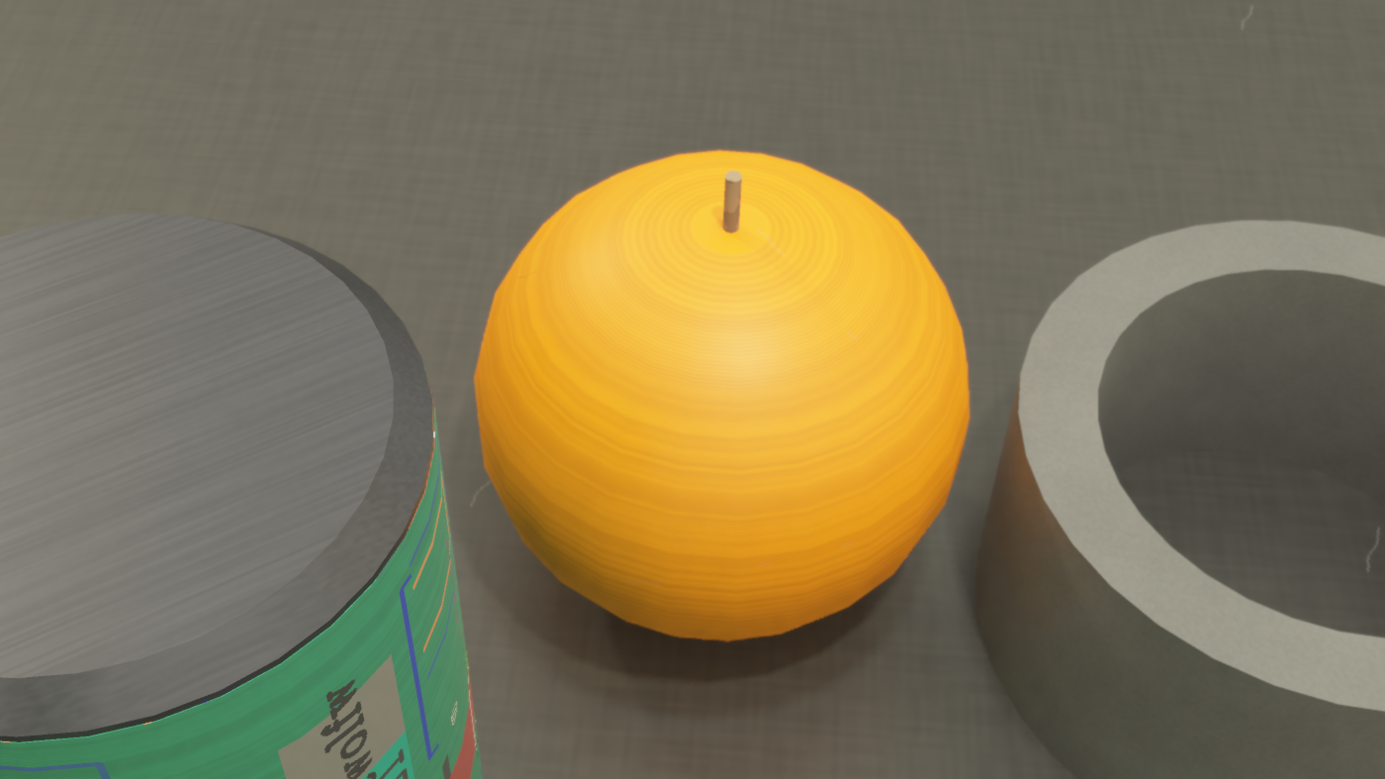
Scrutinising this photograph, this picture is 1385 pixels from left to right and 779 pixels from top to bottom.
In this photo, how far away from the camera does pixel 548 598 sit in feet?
1.01

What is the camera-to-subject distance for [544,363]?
26.0 cm

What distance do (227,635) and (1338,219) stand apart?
0.29 m

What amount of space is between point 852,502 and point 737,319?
1.28 inches

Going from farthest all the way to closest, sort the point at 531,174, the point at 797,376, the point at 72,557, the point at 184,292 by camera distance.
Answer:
the point at 531,174
the point at 797,376
the point at 184,292
the point at 72,557

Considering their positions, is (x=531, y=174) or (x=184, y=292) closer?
(x=184, y=292)

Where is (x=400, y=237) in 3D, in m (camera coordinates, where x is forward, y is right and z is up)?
(0.369, -0.062, 0.032)

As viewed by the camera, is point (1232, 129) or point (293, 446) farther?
point (1232, 129)

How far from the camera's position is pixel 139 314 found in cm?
19.9

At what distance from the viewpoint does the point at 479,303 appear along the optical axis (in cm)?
35.6

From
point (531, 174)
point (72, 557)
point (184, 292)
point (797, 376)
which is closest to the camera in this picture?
point (72, 557)

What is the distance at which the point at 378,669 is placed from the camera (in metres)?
0.19

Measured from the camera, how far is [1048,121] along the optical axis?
0.40 metres

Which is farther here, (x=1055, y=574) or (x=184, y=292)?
(x=1055, y=574)

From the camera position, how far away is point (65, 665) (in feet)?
0.55

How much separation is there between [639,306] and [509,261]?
11.4 centimetres

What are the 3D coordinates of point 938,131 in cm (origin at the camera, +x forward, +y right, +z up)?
(39.7, 5.6, 5.9)

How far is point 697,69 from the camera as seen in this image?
410 mm

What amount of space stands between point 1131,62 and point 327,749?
293 millimetres

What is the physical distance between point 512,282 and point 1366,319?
0.488 feet

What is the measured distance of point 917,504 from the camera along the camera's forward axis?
0.878 ft

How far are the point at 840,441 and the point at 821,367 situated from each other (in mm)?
11

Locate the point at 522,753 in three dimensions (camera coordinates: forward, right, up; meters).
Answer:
(0.286, -0.028, -0.060)
